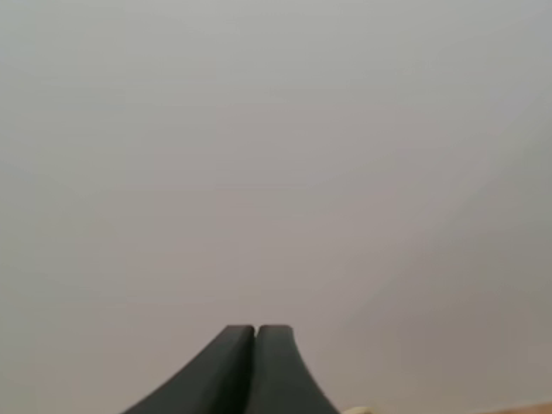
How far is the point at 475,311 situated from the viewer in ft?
1.695

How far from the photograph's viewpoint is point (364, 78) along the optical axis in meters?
0.492

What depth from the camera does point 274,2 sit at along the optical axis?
1.572 ft

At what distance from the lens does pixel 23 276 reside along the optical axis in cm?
52.0

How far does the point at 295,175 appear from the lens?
0.506 m

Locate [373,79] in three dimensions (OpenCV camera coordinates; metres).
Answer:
(0.088, -0.115, 0.492)

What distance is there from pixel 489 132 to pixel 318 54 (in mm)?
173

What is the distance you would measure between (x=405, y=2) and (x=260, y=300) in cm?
30.2

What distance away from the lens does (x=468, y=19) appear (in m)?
0.484

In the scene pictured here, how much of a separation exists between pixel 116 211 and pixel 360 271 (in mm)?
232

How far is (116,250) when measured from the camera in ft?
1.695

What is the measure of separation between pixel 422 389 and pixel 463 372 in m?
0.043

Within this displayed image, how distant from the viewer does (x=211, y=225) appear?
51.3 cm

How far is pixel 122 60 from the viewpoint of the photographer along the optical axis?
1.587ft

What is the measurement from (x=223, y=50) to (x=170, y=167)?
11.4 cm

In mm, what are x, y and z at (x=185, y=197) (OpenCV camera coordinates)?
(-82, -9, 509)

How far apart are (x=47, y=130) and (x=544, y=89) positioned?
0.449 metres

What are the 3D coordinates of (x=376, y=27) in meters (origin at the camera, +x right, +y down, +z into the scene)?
(0.089, -0.160, 0.484)
